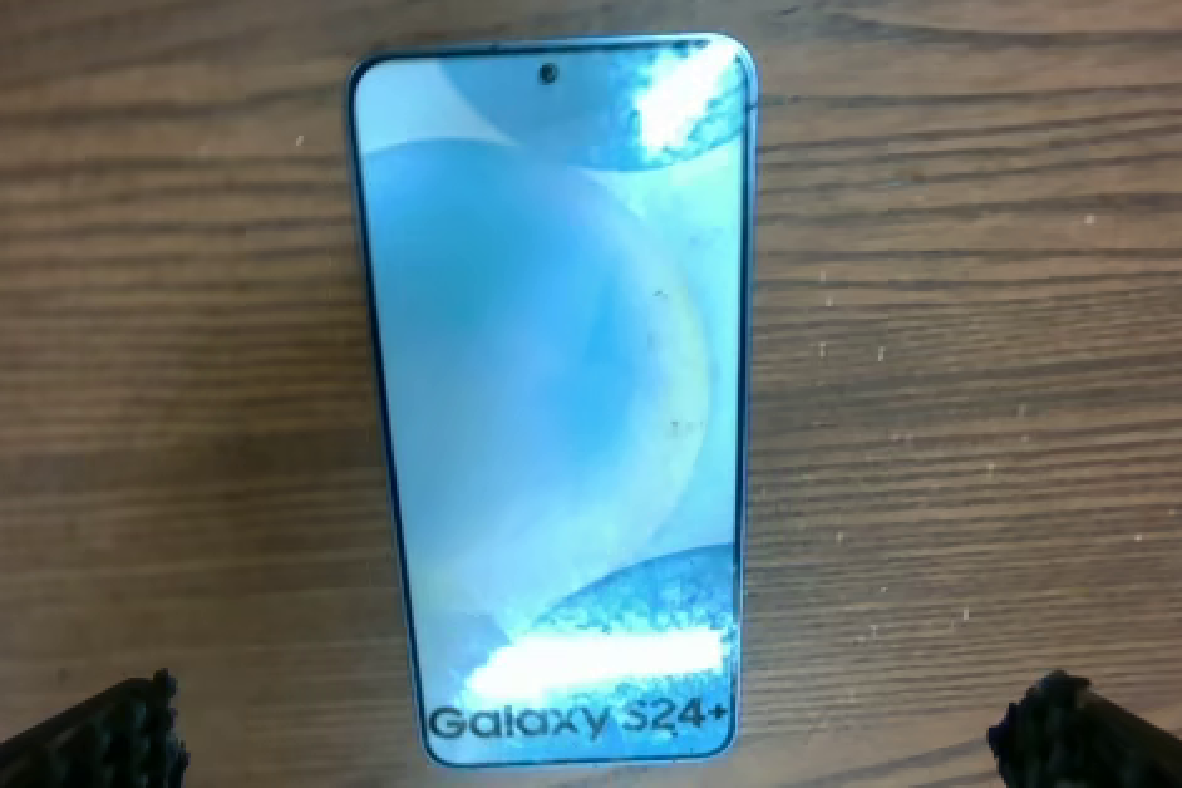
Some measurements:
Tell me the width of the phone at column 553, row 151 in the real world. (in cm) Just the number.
7.5

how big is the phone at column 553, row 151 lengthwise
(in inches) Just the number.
6.1

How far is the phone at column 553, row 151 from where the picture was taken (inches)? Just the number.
5.9

